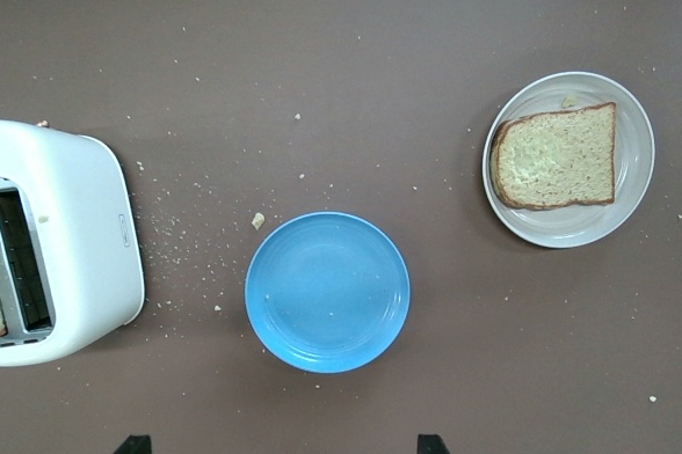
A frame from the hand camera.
Q: Which one is less far from the gripper tips: the toaster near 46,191 or the blue plate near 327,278?
A: the toaster
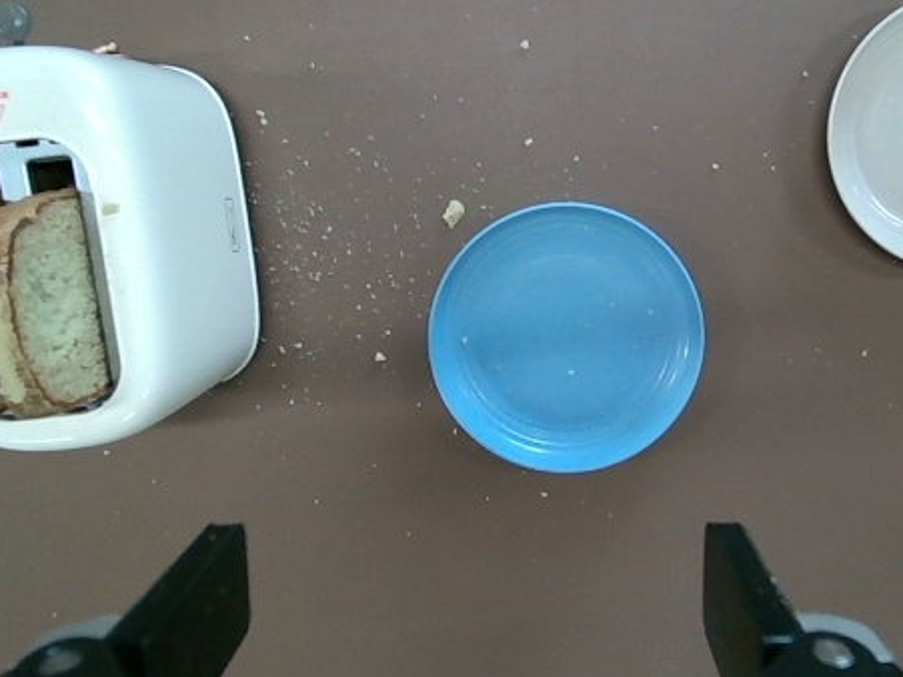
Q: Which one is less far from the gripper tips: the blue plate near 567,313 or the bread slice near 33,297?
A: the bread slice
